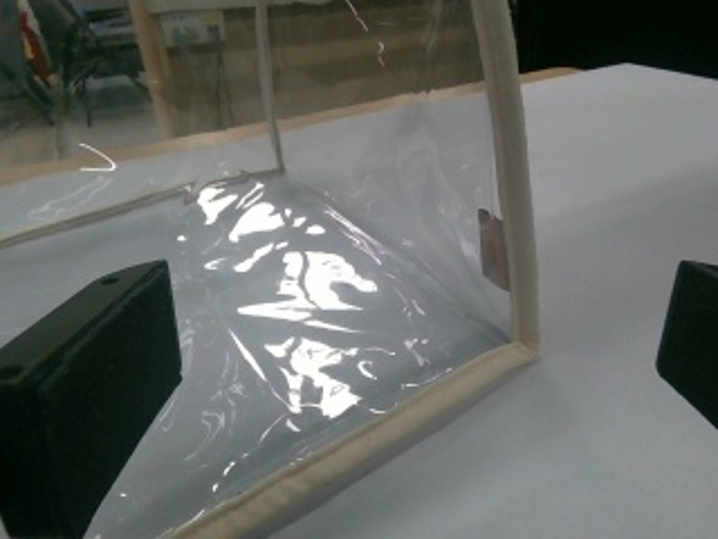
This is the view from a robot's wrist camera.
Q1. Of point (225, 243) and point (595, 320), which lies nearer to the camera?
A1. That would be point (595, 320).

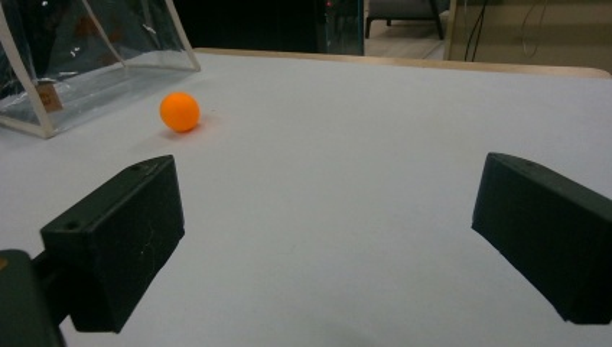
Q2. Of point (42, 104) and point (201, 304), which lies nearer to the camera?
A2. That would be point (201, 304).

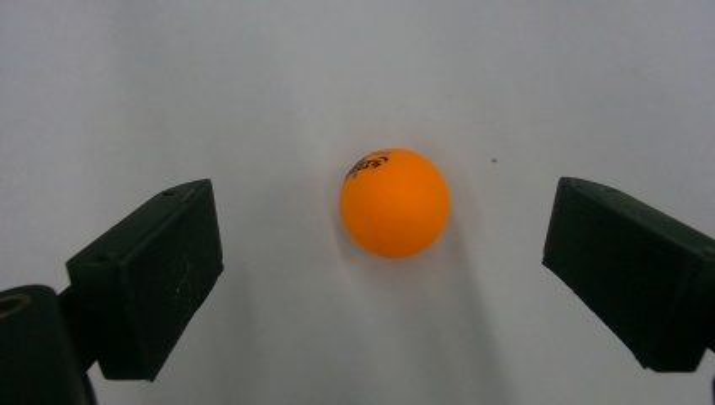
Q3. Of point (34, 41) and point (169, 240), which lies nearer to the camera?
A3. That would be point (169, 240).

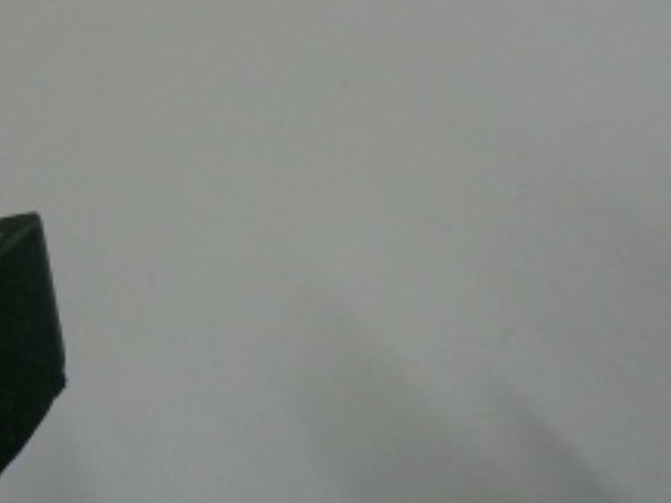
Q4. Of point (85, 169) and point (430, 243), which lies nearer to the camera?
A4. That would be point (430, 243).

